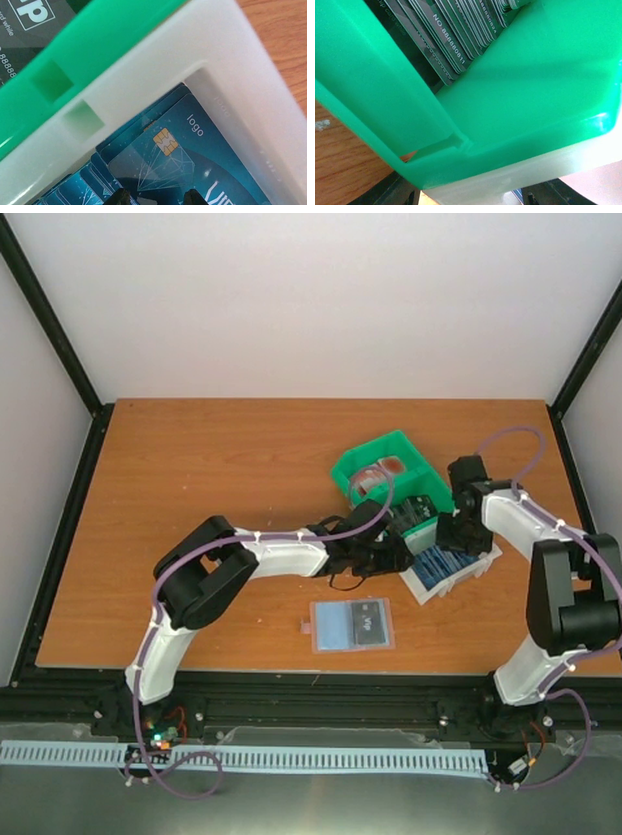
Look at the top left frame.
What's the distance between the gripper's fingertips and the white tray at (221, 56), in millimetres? 73
